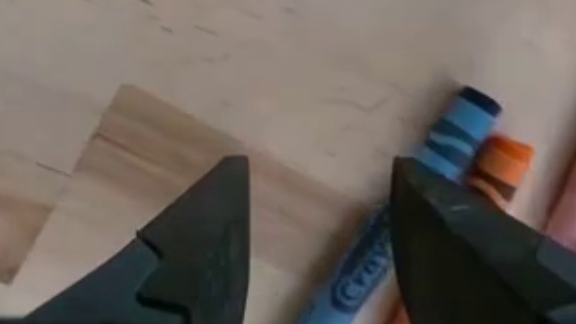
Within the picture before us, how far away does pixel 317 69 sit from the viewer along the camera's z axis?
0.112 m

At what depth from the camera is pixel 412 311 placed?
0.325ft

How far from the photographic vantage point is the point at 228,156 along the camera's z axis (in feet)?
0.373

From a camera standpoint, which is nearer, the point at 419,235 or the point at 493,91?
the point at 419,235

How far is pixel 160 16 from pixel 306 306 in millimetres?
64

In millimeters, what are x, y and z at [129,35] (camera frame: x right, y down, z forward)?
(-27, -22, 103)

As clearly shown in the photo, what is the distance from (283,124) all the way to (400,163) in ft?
0.075

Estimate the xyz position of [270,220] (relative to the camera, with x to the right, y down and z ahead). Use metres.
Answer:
(-0.004, 0.011, 0.120)

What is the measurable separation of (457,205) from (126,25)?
0.061 m

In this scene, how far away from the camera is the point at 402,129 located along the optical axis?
11.9cm

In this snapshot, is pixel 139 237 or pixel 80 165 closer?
pixel 139 237

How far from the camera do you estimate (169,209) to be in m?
0.083

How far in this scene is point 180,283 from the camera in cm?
6.5

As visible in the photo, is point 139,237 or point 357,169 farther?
point 357,169

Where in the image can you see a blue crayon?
(378, 260)

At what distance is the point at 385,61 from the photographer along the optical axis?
0.374 feet

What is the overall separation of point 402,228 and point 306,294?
3.5 cm

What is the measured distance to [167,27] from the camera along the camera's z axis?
0.104 m
